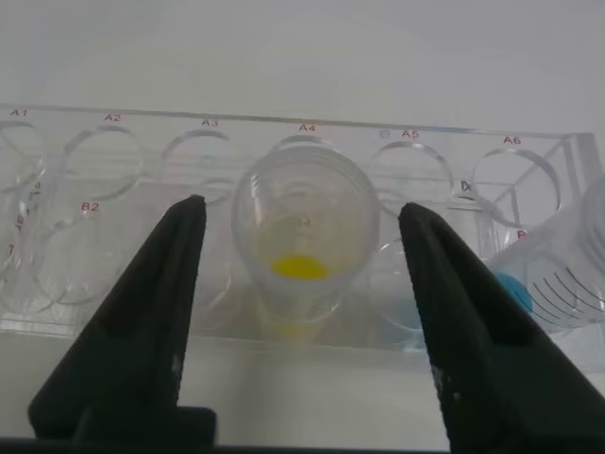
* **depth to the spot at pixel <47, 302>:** 187 mm
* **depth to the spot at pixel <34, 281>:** 190 mm
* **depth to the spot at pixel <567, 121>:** 249 mm
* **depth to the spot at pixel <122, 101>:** 233 mm
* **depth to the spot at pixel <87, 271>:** 192 mm
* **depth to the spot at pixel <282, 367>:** 187 mm
